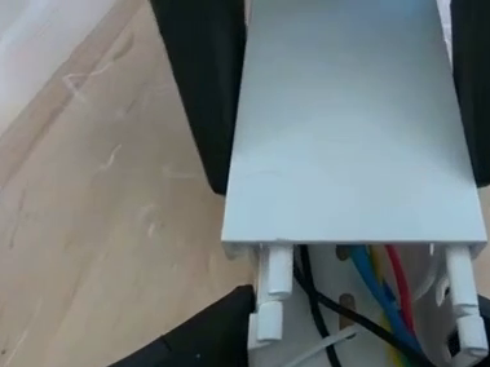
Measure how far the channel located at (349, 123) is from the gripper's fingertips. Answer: The channel located at (349, 123) is located 0.05 meters from the end effector's fingertips.
